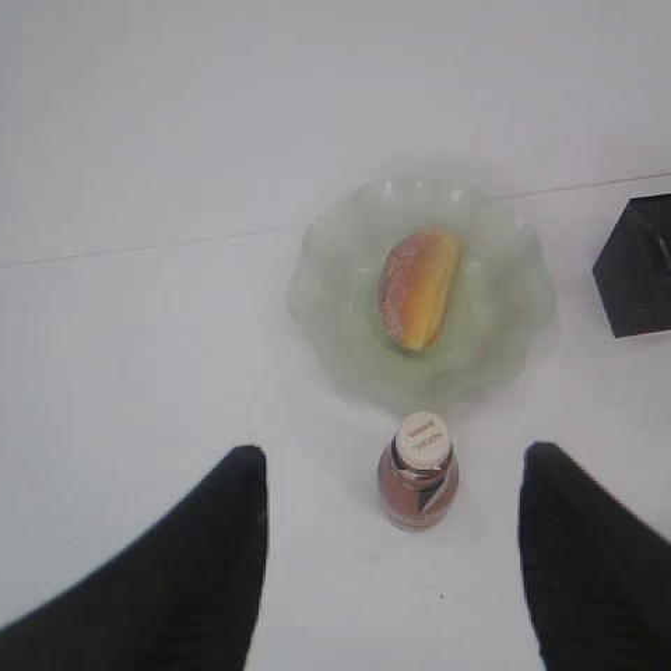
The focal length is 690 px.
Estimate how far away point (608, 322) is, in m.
0.607
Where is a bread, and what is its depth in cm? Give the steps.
Position in the image: (420, 287)
Endpoints: (382, 278), (450, 297)
Apparent size = √((450 − 382)² + (297 − 278)²) = 71 px
Physical size ≈ 5.8 cm
Depth = focal length × physical size ÷ apparent size = 690 × 5.8 ÷ 71 = 56.4 cm
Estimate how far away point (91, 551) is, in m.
0.529
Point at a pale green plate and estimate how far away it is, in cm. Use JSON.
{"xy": [337, 281], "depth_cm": 60.5}
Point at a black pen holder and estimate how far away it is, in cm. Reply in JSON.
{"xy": [670, 263], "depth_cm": 51.0}
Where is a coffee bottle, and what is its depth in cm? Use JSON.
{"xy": [420, 471], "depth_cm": 40.4}
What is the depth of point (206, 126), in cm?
71.6
